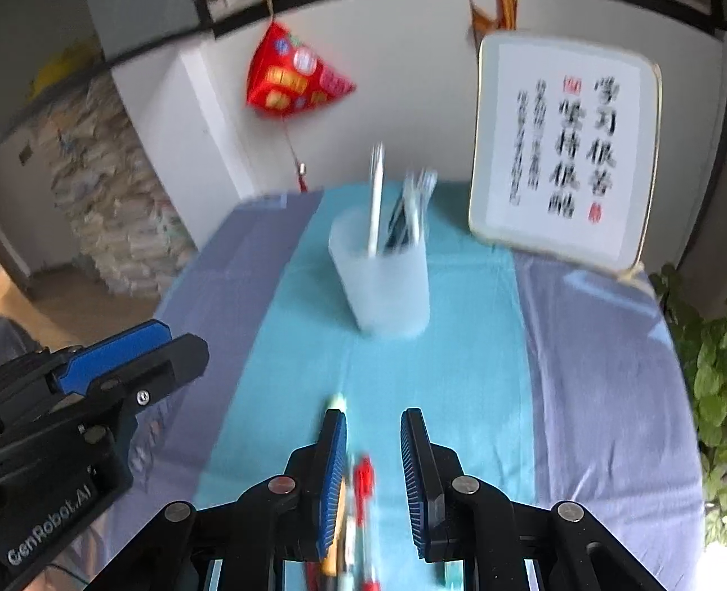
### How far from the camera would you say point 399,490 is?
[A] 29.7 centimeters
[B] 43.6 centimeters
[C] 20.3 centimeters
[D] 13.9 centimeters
C

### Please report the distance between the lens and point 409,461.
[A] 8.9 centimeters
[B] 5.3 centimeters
A

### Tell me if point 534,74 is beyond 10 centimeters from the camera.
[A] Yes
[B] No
A

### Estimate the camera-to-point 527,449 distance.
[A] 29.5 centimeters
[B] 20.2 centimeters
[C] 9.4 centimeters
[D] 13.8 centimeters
B

